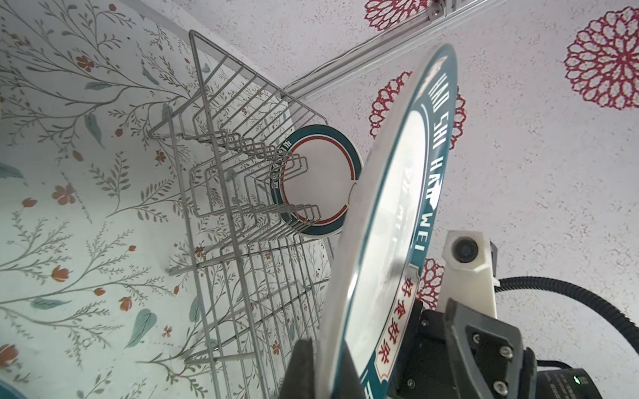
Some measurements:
(1) What distance separates the surface at (x=612, y=155) from the camera, in cm?
Solution: About 50.1 cm.
(2) Let me check the distance from the surface at (x=58, y=286) to the surface at (x=195, y=145). Measure in cm.
Solution: Estimated: 21.6 cm.
(3) what depth is the surface at (x=449, y=113) at
Measure in cm.
Solution: Depth: 16.9 cm.
(4) Is the surface at (x=105, y=316) more remote from the camera than the surface at (x=195, y=145)? Yes or no?
Solution: No.
(5) From the camera's point of view, which is nearer: the surface at (x=58, y=286) or the surface at (x=549, y=373)?
Solution: The surface at (x=549, y=373), it seems.
(6) So how far away from us is the surface at (x=13, y=331) in this picture, in cm?
Solution: The camera is 19.6 cm from the surface at (x=13, y=331).
